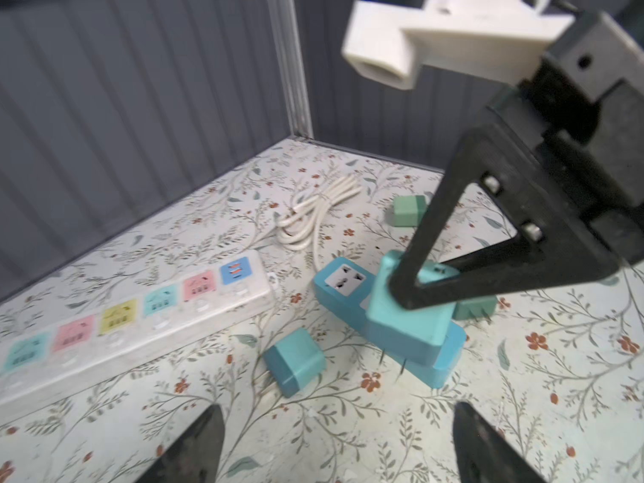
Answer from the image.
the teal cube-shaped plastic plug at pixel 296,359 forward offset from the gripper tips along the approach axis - 13 centimetres.
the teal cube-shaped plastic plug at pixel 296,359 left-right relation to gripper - Left.
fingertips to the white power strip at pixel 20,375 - 34 centimetres.
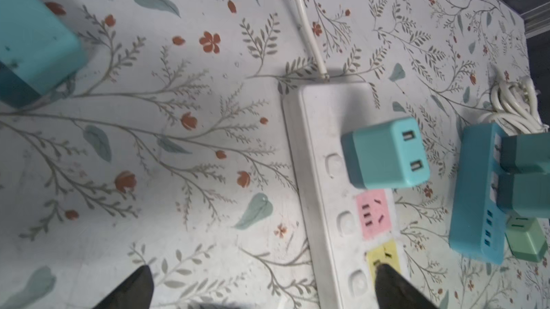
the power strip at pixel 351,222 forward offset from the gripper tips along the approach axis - 7 centimetres.
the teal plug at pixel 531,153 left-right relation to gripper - Right.
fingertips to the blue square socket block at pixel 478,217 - 30 centimetres.
